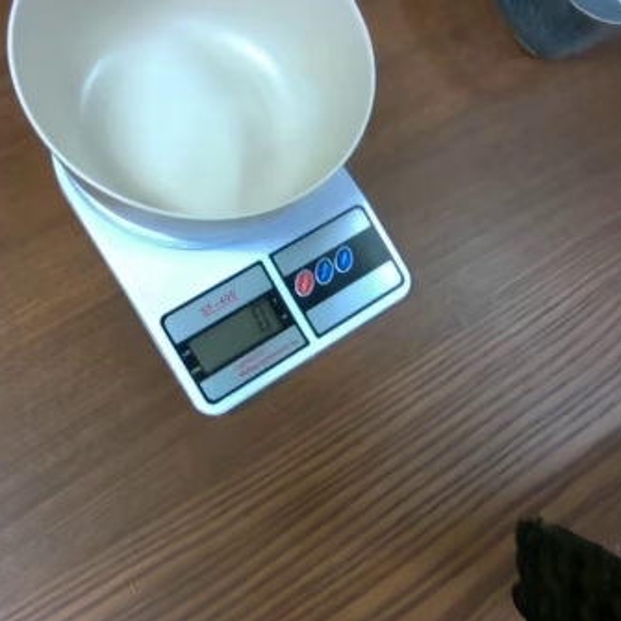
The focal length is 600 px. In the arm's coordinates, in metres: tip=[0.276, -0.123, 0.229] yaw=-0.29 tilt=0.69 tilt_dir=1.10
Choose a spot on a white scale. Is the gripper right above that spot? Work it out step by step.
White scale: pixel (249, 303)
Spot straight below the gripper: (180, 493)
Gap right in the image ≈ 0.034 m
Gap up in the image ≈ 0.105 m
Image right, in the arm's axes = (cos(yaw), sin(yaw)) = (cos(-0.29), sin(-0.29)) = (0.958, -0.286)
Image up, in the arm's axes = (-sin(yaw), cos(yaw)) = (0.286, 0.958)
Move = gap right * image right + gap up * image up = 0.034 * (0.958, -0.286) + 0.105 * (0.286, 0.958) = (0.063, 0.091) m
New position = tip + move = (0.276, -0.123) + (0.063, 0.091) = (0.339, -0.032) m
Length of the move = sqrt(0.063^2 + 0.091^2) = 0.111 m
Lined up (within 0.02 m)? 0.111 >= 0.02, so no
